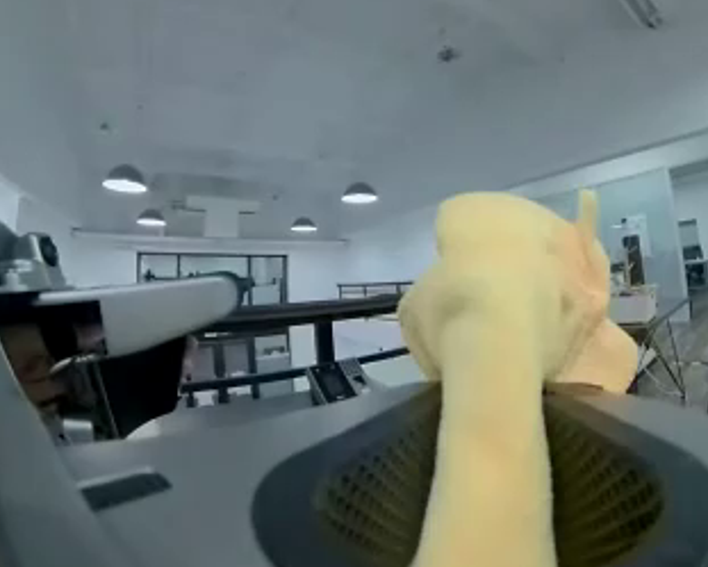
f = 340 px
Where along the depth axis is point column 192, row 142, counting from the camera? Answer: Around 5.56 metres.
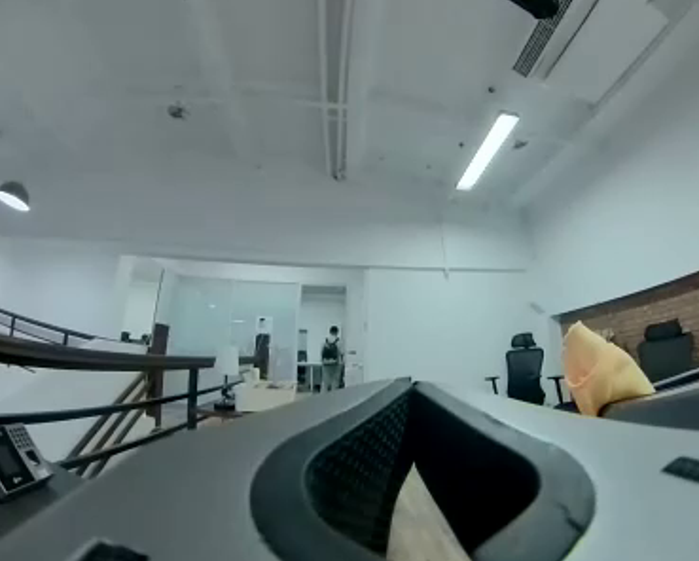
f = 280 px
Where along the depth axis is point column 618, row 59, counting from the camera? Answer: Around 1.23 metres.
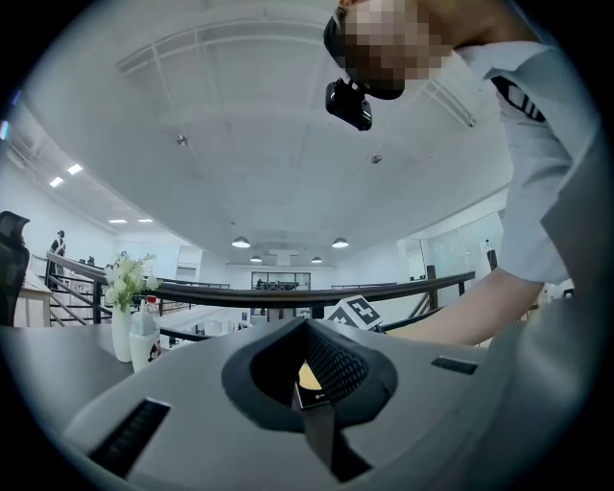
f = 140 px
Where along the depth axis is point column 337, row 239, counting from the camera? Answer: Around 4.35 metres.
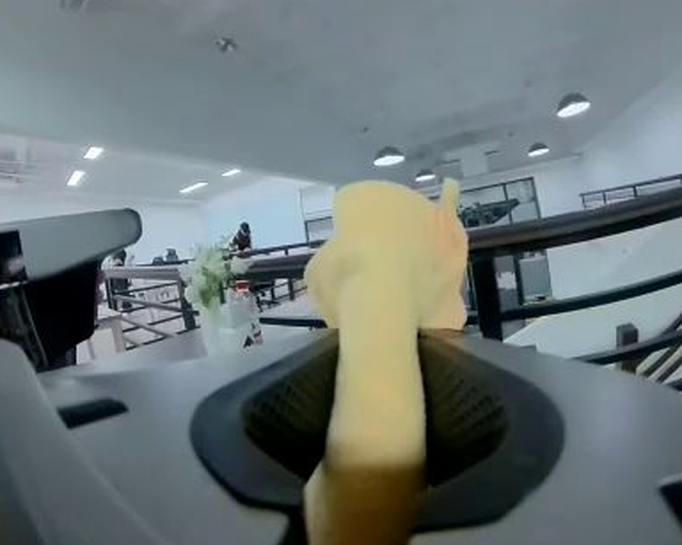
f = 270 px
Where along the depth axis is point column 567, row 71, counting from the camera? Answer: Around 2.79 metres.
